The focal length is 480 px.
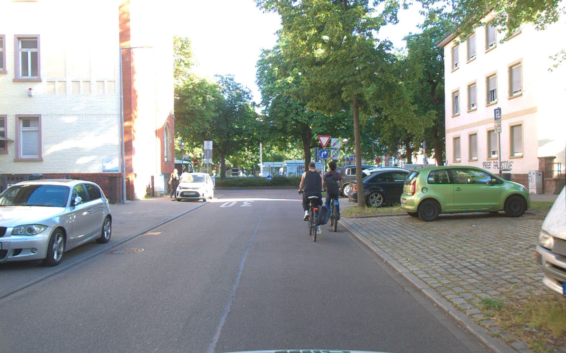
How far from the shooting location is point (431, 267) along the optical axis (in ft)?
24.5

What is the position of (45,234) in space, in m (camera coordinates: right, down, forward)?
(-4.03, 0.96, 7.91)

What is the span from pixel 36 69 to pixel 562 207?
26.7 m

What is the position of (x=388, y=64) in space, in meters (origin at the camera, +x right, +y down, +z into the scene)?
(2.97, -3.07, 14.06)

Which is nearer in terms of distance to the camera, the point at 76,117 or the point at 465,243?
the point at 465,243

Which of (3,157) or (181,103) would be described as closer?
(3,157)

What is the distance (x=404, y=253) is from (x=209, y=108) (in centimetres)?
3125

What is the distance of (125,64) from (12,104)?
622cm

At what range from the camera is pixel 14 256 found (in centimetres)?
767

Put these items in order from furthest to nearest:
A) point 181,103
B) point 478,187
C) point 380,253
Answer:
1. point 181,103
2. point 478,187
3. point 380,253

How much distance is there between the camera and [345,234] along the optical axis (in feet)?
39.1

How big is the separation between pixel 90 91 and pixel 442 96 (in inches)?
1115

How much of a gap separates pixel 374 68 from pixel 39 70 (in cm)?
1875

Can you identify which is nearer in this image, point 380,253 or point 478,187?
point 380,253

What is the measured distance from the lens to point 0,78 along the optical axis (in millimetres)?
24884

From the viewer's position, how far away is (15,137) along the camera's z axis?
24.9 meters

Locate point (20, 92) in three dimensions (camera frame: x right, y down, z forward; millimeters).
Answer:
(-14011, -4057, 24927)

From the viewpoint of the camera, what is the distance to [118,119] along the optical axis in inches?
986

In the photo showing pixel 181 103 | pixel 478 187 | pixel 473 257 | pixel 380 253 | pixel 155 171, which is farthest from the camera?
pixel 181 103

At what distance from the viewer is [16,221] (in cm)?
778

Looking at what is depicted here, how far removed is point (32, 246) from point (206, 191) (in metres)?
17.8

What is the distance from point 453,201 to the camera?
1323cm

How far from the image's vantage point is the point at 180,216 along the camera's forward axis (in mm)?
17544
